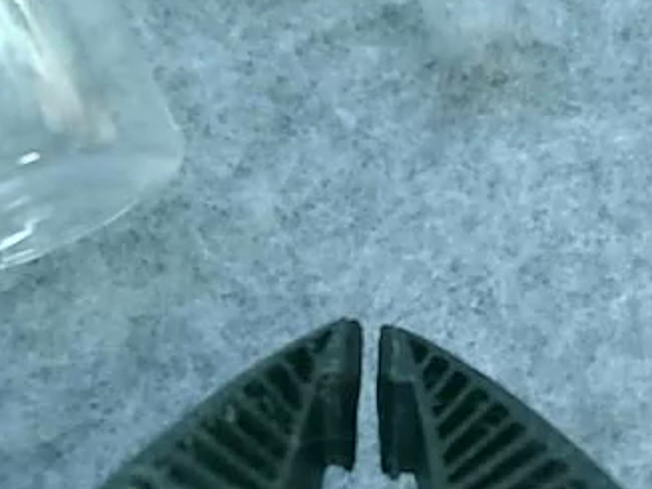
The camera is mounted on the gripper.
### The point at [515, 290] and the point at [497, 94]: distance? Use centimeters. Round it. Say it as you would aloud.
Three centimetres.

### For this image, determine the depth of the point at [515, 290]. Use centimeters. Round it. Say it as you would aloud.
Fourteen centimetres.

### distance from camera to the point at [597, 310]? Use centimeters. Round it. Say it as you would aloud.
Thirteen centimetres.

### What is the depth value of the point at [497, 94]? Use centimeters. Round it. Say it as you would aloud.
Fourteen centimetres.

